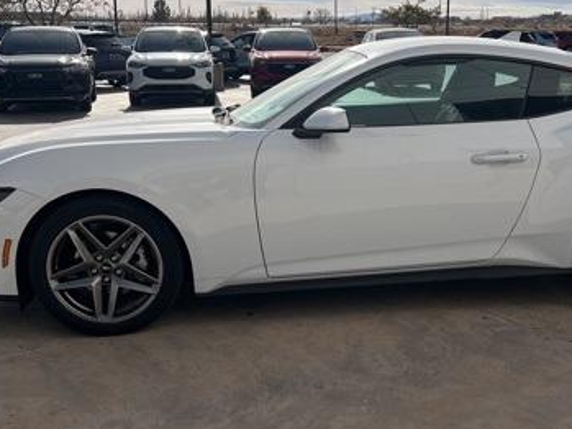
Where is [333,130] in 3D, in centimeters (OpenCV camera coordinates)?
(23, -41, 391)

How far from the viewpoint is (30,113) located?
15756 millimetres

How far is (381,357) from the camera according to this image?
12.5 feet

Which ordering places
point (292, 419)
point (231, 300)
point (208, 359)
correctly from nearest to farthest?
point (292, 419), point (208, 359), point (231, 300)

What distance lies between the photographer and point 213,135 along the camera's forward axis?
414cm

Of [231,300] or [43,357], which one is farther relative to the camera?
[231,300]

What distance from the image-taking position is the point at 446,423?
3.16m

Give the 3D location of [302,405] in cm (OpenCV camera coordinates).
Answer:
(7, 81, 338)

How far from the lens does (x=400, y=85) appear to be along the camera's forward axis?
164 inches

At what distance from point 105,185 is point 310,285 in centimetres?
115

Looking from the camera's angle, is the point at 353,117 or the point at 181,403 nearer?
the point at 181,403

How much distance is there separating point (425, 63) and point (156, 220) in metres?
1.62

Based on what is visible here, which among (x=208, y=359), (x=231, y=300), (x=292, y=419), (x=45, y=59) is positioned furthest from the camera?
(x=45, y=59)

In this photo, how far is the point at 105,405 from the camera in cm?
344

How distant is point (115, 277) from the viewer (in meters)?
4.10

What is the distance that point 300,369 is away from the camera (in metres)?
3.72

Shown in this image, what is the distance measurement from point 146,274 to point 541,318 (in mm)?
2106

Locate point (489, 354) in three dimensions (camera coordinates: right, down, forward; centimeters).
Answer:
(98, 68, 381)

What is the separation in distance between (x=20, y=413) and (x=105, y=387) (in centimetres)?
37

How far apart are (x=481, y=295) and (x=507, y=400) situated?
136 cm

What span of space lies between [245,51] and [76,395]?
923 inches

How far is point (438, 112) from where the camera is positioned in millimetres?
4196

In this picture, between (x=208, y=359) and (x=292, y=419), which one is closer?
(x=292, y=419)
